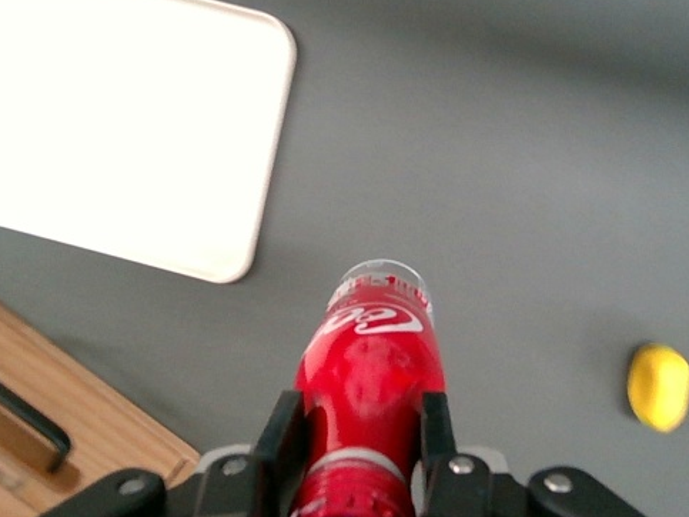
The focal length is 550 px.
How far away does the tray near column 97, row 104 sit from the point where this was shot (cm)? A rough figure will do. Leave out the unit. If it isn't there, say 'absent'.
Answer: 56
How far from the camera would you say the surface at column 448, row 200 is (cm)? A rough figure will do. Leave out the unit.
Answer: 54
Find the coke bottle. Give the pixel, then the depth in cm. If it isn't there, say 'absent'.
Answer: column 367, row 389, 14 centimetres
